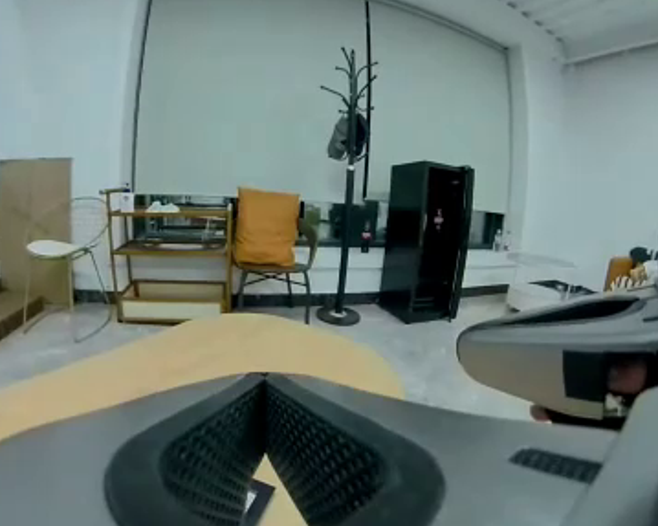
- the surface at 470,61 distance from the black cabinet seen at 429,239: 1.99 m
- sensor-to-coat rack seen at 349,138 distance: 1.68 m
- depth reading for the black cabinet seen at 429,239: 1.98 m
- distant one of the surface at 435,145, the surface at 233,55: the surface at 435,145
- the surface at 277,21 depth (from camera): 1.66 m
